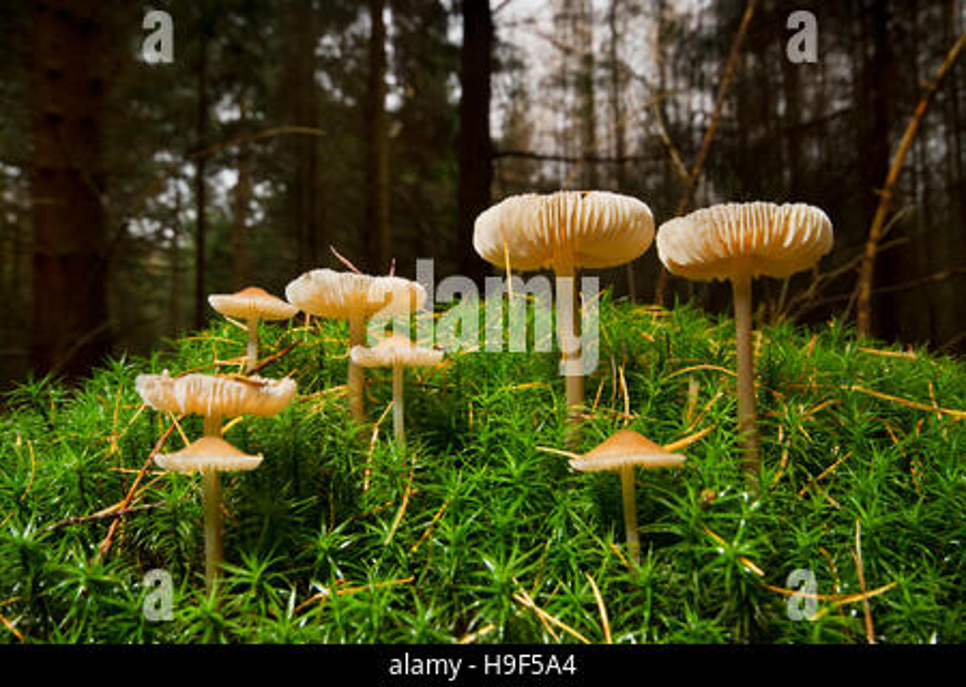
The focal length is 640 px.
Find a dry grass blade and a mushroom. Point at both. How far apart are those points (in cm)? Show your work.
Dry grass blade: at (134, 490), depth ≈ 15.4 cm
Mushroom: at (741, 262), depth ≈ 16.2 cm
Gap in the image plane ≈ 16.0 cm
Depth gap = 16.2 − 15.4 = 0.8 cm
Straight-line distance = √(gap in the image plane² + depth gap²) = √(16.0² + 0.8²) = 16.0 cm
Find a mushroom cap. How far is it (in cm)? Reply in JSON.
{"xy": [563, 230], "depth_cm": 16.2}
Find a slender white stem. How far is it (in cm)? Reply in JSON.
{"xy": [745, 378], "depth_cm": 16.1}
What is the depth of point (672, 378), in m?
0.188
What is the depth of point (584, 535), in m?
0.141
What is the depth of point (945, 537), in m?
0.143
